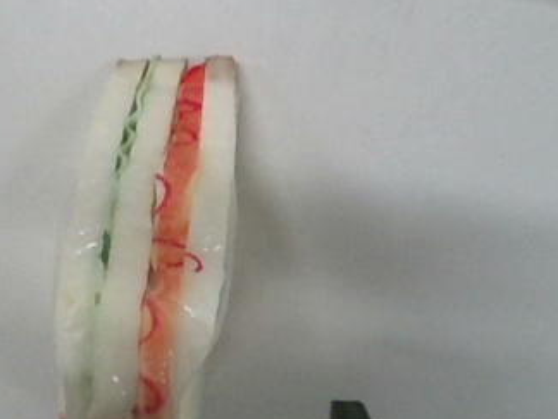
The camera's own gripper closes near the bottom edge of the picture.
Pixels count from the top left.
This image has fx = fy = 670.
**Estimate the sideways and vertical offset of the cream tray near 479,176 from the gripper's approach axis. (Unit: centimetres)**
Right by 11.6cm; up by 4.6cm.

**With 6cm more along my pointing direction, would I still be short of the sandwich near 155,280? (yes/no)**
No.

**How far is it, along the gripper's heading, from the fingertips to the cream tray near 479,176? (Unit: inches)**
3.9in.

